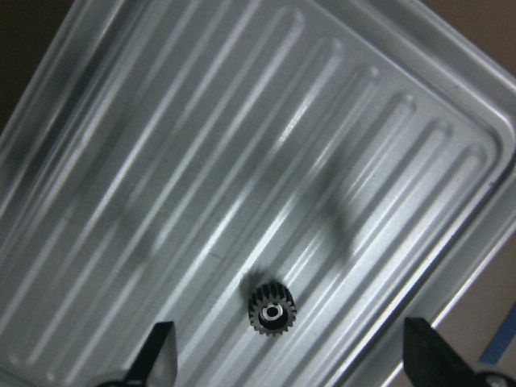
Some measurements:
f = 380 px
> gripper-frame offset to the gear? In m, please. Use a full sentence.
To bring the fingertips to the gear, the gripper must move 0.01 metres left, 0.00 metres up and 0.01 metres forward.
